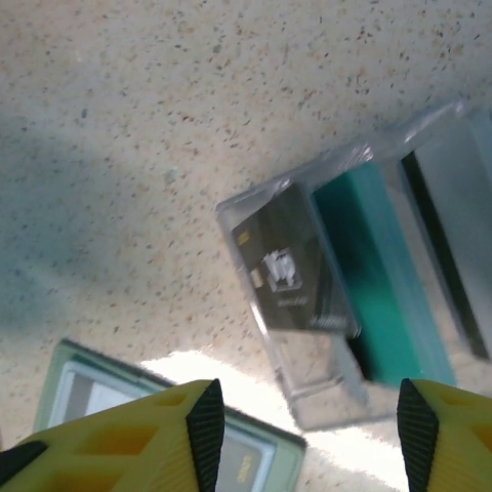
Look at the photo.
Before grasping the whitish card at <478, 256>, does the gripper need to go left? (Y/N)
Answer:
N.
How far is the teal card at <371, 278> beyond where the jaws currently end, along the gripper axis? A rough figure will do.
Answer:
6 centimeters.
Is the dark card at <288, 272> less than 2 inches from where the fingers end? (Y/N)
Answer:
N.
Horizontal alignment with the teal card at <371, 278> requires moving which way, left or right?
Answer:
Right.
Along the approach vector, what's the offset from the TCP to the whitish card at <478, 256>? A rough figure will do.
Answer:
5 centimeters.
